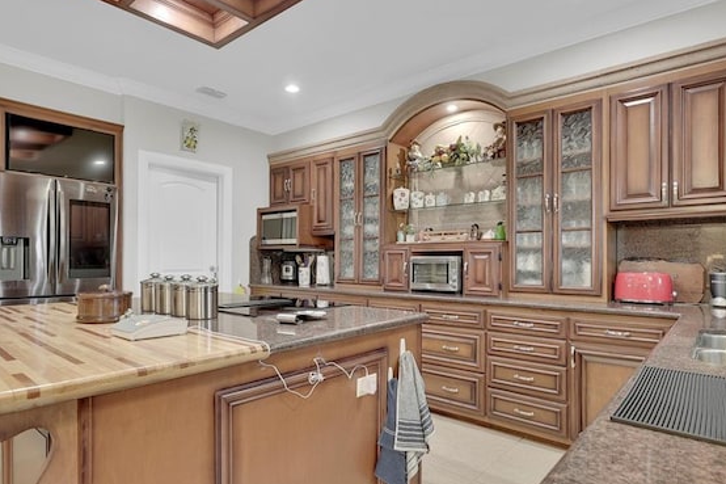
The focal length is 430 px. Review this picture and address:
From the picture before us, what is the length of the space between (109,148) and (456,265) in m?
3.31

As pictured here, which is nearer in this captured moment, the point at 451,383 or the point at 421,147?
the point at 451,383

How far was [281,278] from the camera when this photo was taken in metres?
5.28

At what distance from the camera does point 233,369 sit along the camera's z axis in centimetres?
134

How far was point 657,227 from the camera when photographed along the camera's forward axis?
3019 mm

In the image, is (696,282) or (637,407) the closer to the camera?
(637,407)

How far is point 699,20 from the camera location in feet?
8.85

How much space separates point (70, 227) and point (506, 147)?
3675mm

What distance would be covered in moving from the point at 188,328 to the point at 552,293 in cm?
252

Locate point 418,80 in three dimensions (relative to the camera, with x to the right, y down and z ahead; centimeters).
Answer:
(50, -146, 395)

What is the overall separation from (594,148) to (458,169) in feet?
4.09

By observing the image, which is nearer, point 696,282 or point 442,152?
point 696,282

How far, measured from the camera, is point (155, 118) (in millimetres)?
4253

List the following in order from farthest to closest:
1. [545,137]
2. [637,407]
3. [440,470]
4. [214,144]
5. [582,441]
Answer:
1. [214,144]
2. [545,137]
3. [440,470]
4. [637,407]
5. [582,441]

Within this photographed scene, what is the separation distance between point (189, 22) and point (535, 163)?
249cm

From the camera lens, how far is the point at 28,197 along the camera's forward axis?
3.40 meters

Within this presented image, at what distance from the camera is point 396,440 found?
178 centimetres

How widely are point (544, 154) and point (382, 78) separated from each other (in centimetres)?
166

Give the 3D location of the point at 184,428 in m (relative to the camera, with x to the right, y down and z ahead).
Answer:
(-0.51, 0.53, 1.22)

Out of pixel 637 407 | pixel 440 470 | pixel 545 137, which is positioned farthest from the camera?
pixel 545 137

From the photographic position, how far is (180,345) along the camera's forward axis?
1.27 metres

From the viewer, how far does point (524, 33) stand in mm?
3199

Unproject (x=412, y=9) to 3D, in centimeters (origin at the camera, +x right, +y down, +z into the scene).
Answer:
(33, -155, 292)
